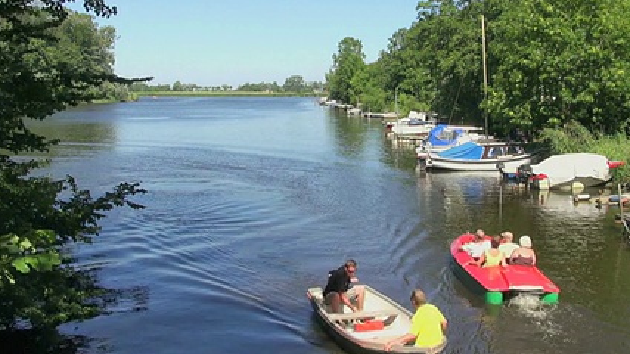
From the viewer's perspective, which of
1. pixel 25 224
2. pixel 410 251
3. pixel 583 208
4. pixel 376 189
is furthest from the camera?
pixel 376 189

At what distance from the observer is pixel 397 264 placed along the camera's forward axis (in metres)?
20.1

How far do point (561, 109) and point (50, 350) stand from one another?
105 feet

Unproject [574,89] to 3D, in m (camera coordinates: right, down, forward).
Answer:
(14.74, -4.99, 36.30)

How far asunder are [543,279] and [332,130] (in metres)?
62.8

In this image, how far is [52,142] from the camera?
11.5 metres

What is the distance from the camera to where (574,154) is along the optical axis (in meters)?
32.7

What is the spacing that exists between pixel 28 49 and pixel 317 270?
11.0 meters

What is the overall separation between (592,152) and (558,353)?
2321 centimetres

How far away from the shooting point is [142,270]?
2021 cm

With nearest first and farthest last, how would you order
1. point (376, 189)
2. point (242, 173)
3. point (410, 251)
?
point (410, 251)
point (376, 189)
point (242, 173)

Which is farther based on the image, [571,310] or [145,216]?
[145,216]

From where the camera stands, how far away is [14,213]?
844 centimetres

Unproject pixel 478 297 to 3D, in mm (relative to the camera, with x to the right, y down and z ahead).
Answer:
(4127, 3033, 16328)

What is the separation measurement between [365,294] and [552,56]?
2580cm

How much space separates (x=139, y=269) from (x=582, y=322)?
41.8ft

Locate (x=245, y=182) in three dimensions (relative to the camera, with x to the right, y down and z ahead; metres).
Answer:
(-3.82, 0.29, 37.02)

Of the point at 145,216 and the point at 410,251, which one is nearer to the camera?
the point at 410,251

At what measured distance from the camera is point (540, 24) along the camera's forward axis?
36.3m

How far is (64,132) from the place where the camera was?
7135cm

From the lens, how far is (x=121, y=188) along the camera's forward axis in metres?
10.7

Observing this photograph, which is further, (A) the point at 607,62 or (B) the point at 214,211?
(A) the point at 607,62

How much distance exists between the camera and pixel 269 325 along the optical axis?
15.4 meters
